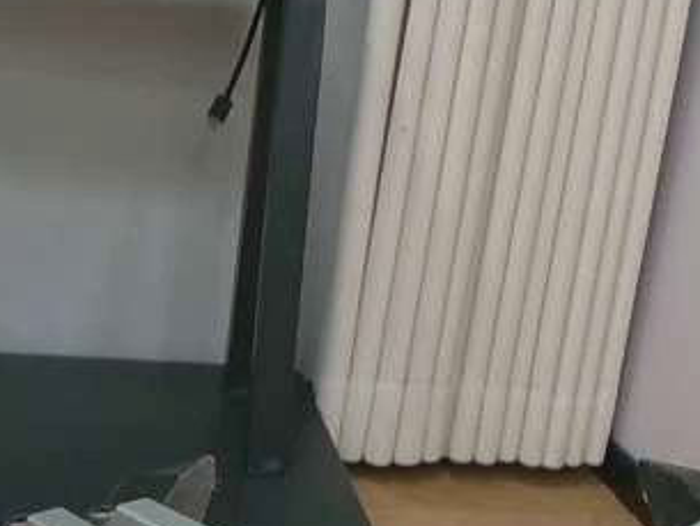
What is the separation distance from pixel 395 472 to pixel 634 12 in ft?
2.024

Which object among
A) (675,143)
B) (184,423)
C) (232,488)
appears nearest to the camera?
(232,488)

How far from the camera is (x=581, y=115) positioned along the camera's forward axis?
1032 mm

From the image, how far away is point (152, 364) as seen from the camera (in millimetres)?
1127

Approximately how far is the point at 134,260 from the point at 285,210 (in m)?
0.344

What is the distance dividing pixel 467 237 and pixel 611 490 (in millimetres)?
395

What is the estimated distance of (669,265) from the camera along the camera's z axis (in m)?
1.075

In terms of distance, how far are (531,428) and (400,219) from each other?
1.056 ft

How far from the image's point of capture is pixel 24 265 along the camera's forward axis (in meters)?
1.110

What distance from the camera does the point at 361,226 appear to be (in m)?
1.022

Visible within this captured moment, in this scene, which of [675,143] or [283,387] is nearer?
[283,387]

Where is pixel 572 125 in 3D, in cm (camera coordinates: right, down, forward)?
(25.8, -16.0, 103.2)

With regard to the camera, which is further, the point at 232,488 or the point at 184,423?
the point at 184,423

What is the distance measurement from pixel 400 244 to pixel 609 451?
0.413 metres

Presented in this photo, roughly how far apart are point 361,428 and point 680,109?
54.5 cm

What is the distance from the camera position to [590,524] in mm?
1055

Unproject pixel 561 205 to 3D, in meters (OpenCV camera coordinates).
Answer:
(0.250, -0.068, 1.053)

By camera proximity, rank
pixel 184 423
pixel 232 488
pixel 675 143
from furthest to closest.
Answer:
pixel 675 143, pixel 184 423, pixel 232 488

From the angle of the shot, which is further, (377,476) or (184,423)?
(377,476)

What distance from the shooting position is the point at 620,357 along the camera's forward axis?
3.661ft

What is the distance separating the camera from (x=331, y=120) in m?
1.097

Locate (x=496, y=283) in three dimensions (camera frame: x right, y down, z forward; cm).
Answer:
(17.5, 2.5, 106.4)

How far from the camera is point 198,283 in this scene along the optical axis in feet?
3.790
